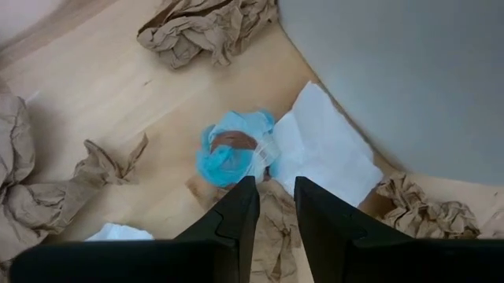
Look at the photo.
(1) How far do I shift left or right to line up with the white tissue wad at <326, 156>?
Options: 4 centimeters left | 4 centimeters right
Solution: 4 centimeters right
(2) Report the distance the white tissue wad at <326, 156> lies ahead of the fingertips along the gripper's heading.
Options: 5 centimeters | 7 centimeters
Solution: 7 centimeters
